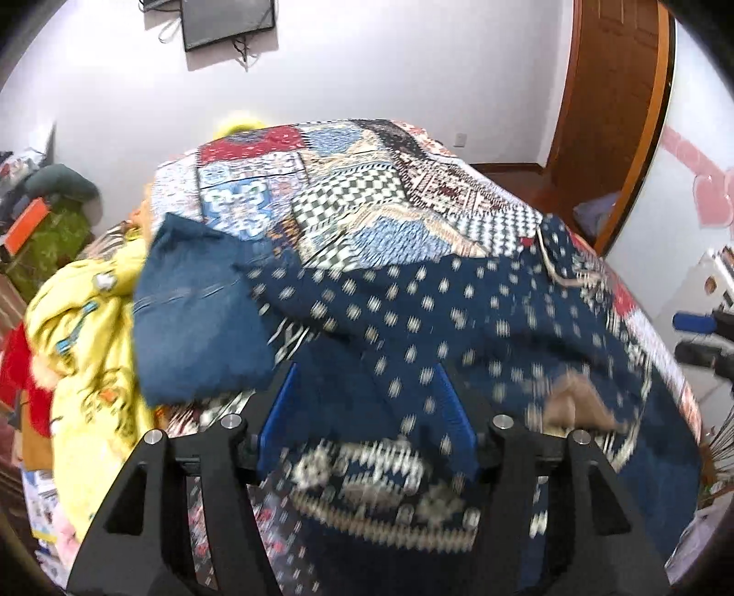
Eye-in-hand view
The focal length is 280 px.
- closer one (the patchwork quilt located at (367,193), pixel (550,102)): The patchwork quilt located at (367,193)
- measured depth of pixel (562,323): 23.8 cm
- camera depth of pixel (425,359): 23.3 cm
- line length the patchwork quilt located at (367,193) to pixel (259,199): 20.8 cm
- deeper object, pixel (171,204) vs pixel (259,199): Pixel (259,199)
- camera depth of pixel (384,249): 33.0 cm
